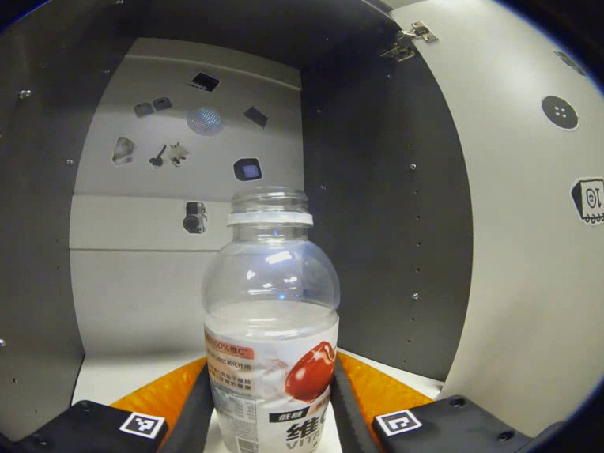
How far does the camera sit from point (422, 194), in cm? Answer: 25.3 centimetres.
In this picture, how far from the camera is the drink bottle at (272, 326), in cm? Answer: 9.1 centimetres.
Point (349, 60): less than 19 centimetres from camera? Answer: No.
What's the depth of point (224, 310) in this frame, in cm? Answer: 9.6 centimetres.
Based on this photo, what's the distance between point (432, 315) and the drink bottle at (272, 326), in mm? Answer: 209 millimetres.
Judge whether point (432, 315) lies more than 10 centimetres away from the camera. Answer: Yes.
